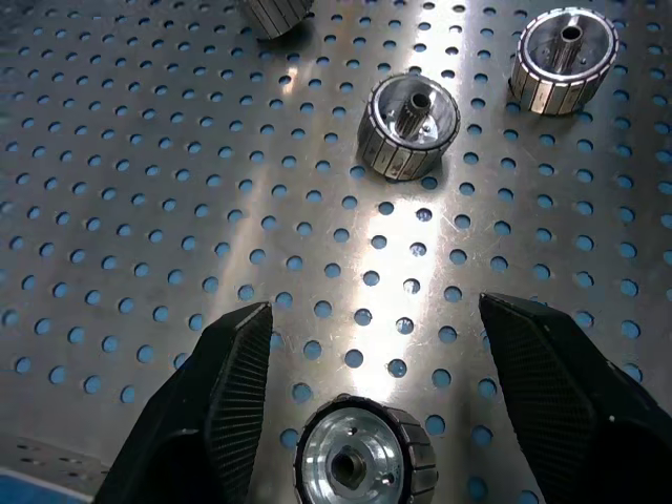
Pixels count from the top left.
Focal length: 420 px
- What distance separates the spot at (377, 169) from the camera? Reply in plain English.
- The distance between the camera and the spot at (377, 169) comes out to 17 centimeters.
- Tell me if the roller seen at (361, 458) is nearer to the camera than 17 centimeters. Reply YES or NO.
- YES
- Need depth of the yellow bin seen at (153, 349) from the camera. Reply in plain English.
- I can't answer that: there isn't a yellow bin in the photo.
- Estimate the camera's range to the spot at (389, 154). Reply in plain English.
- The distance from the camera to the spot at (389, 154) is 16 centimeters.
